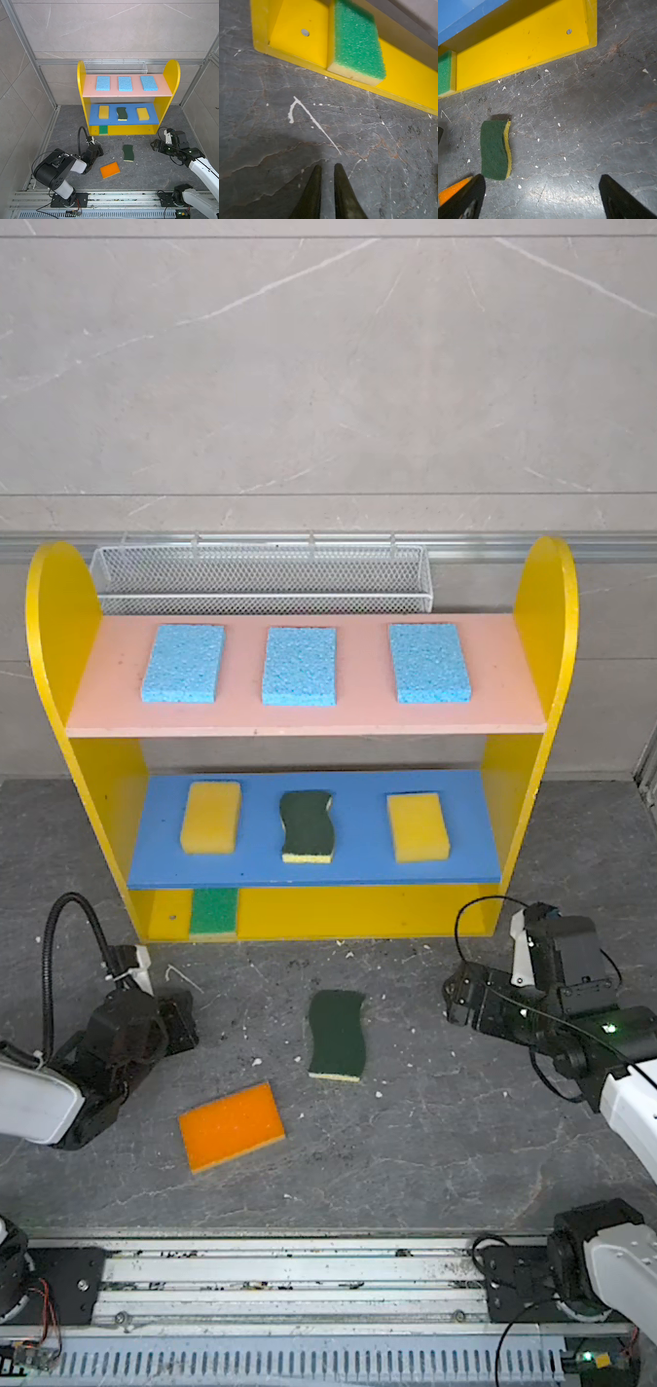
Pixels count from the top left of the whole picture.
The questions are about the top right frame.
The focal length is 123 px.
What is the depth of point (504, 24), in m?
0.296
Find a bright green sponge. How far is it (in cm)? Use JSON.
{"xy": [442, 73], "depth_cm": 34.8}
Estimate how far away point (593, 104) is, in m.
0.207
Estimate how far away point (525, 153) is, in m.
0.250
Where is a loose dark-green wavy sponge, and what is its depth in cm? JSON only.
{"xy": [493, 149], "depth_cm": 25.3}
